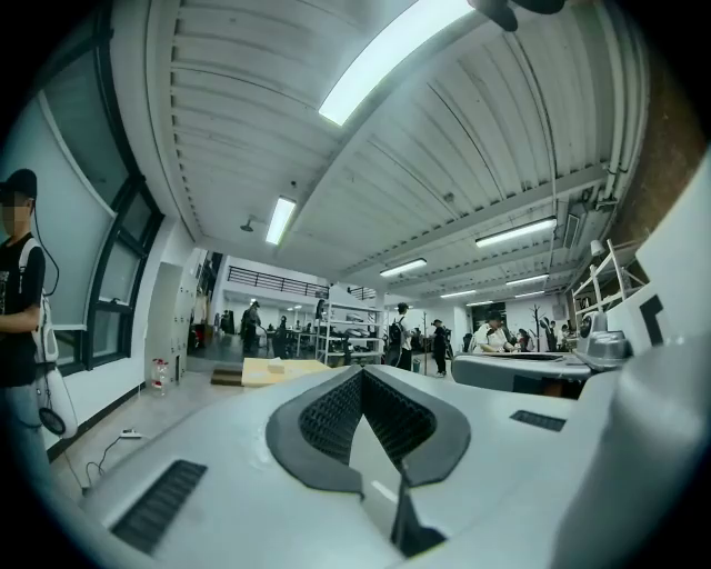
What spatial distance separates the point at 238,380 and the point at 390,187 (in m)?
3.699

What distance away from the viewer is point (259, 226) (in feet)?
8.446

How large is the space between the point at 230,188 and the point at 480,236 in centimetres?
383.8

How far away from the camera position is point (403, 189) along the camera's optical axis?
5.867 ft

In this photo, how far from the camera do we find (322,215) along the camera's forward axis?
234.5 centimetres

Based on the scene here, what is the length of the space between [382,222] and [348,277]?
2395mm

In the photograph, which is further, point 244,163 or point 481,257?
point 481,257

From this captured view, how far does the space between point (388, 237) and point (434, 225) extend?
804 millimetres

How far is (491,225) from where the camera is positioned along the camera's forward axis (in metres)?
2.139

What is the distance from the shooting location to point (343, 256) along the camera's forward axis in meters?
3.690

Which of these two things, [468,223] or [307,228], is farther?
[307,228]

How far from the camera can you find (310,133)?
45.87 inches

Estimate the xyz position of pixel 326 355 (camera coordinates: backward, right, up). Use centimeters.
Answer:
(-346.9, -72.0, -155.0)

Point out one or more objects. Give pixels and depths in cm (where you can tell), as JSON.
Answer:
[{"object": "shelving rack", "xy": [347, 335]}, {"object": "wooden table", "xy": [260, 373], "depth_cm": 132.7}, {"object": "windows", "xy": [117, 295]}]

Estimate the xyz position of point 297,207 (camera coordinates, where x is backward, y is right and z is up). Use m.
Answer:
(-2.144, -0.860, 1.067)

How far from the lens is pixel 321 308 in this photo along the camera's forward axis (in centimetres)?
422.1

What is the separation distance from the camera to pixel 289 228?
2450 mm

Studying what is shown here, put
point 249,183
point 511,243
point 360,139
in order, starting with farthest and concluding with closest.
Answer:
point 511,243
point 249,183
point 360,139
